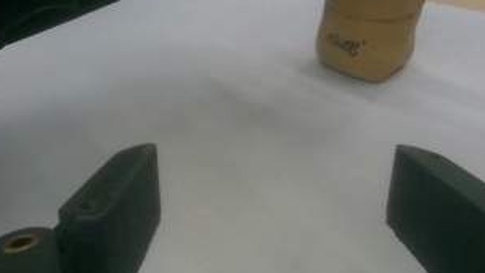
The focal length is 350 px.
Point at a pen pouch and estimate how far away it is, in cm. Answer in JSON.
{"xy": [368, 24], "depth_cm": 27.2}
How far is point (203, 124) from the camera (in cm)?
29.3
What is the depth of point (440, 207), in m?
0.08
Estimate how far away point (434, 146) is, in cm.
24.3
